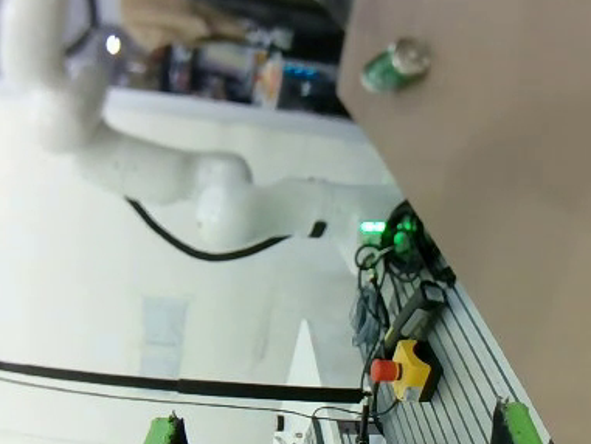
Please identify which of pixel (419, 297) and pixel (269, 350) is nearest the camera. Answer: pixel (419, 297)
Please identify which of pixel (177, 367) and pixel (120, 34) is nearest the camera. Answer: pixel (120, 34)
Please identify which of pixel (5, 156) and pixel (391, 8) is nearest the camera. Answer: pixel (391, 8)
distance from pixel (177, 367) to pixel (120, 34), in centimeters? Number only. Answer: 135
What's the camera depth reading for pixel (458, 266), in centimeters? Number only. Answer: 55
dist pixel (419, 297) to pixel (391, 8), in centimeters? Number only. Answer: 48
